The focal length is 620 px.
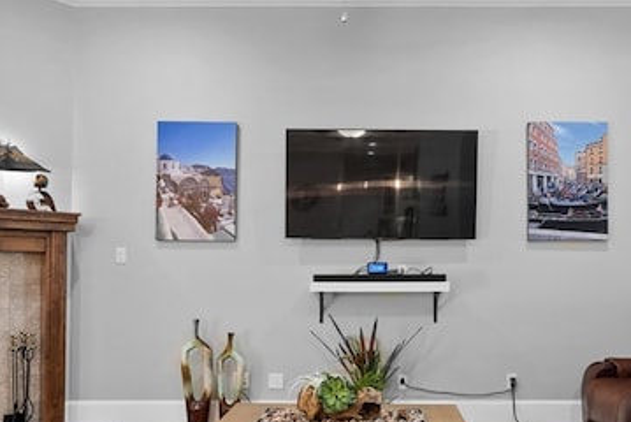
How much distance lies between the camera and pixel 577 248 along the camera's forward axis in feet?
14.4

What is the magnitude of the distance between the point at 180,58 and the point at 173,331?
1949 millimetres

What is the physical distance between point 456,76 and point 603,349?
7.18ft

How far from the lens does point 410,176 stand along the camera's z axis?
14.4 feet

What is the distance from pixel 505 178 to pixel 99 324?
3.06 meters

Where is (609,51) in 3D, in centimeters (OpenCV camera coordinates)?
(208, -112, 451)

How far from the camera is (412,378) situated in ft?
14.2

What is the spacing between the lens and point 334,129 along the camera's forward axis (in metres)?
4.47

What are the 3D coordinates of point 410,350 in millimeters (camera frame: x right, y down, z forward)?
(671, 990, 4333)

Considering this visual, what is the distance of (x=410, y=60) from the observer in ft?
14.9

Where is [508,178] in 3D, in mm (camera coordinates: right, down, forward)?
(1374, -224, 4445)

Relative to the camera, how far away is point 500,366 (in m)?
4.31

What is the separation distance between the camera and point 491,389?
429 cm

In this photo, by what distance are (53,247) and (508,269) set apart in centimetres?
312

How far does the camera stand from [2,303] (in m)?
4.02

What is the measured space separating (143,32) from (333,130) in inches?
60.8

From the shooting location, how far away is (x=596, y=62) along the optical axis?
450 centimetres

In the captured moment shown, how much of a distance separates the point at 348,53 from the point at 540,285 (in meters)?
2.14
